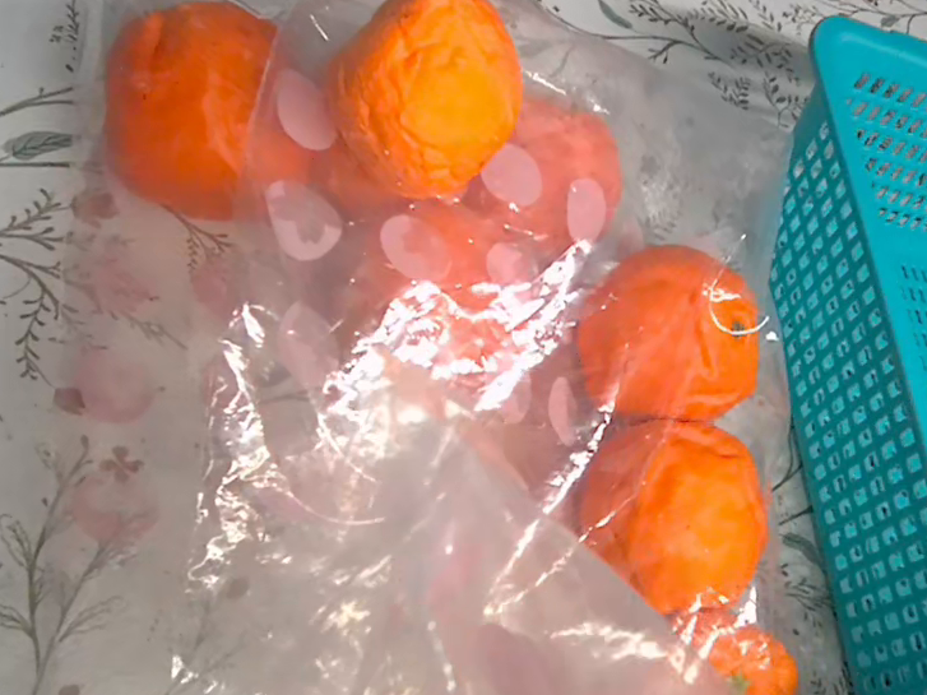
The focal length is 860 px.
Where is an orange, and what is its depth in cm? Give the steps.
Pixel: (426, 77)
Endpoints: (362, 163), (498, 16)
Apparent size = √((498 − 362)² + (163 − 16)²) = 200 px
Real size ≈ 6.1 cm
Distance = focal length × real size ÷ apparent size = 860 × 6.1 ÷ 200 = 26.2 cm
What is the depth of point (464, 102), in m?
0.27
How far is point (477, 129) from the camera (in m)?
0.27
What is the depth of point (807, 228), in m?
0.44
